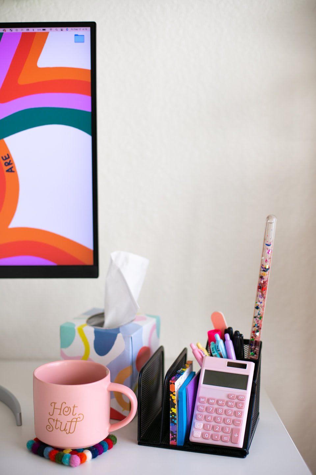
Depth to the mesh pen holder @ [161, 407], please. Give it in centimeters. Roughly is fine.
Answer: About 74 centimeters.
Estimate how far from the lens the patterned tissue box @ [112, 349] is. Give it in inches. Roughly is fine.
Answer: Depth: 32 inches.
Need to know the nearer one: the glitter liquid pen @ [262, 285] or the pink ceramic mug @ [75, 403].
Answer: I'd say the pink ceramic mug.
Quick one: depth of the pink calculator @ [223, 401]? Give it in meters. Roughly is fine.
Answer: Maybe 0.73 meters.
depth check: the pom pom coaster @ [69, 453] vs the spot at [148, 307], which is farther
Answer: The spot at [148, 307] is further away.
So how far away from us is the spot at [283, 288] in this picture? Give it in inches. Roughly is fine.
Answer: The spot at [283, 288] sits about 42 inches away.
